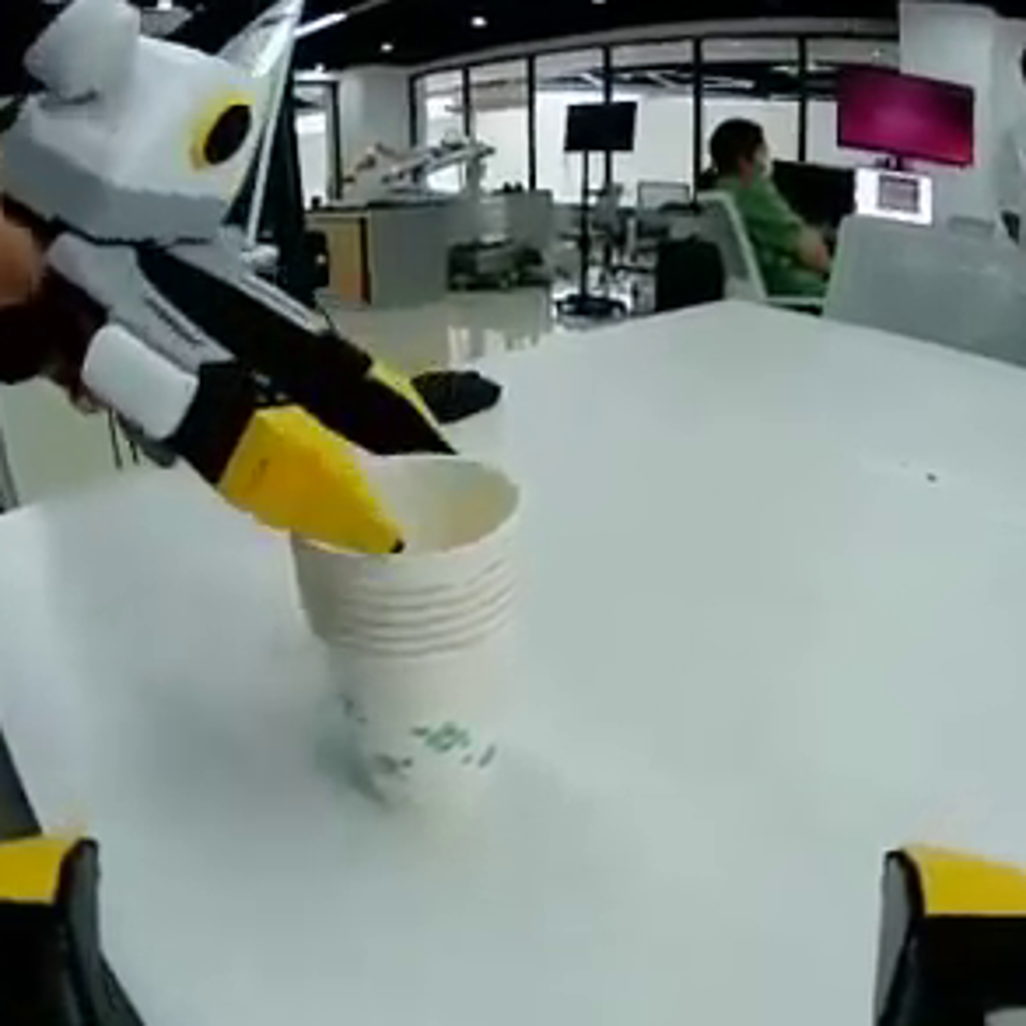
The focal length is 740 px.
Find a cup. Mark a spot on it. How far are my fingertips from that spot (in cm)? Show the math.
Where the fingertips would meet: at (546, 794), depth ≈ 12.8 cm
Cup: at (414, 625), depth ≈ 20.0 cm
Forward = object depth − fingertip depth = 20.0 − 12.8 = 7.2 cm
Right of the fingertips ≈ -3.1 cm
Down from the fingertips ≈ -1.9 cm
Distance = √(forward² + right² + down²) = √(7.2² + (-3.1)² + (-1.9)²) = 8.1 cm
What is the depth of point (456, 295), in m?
5.252
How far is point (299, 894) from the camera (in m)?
0.219
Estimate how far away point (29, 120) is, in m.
0.174
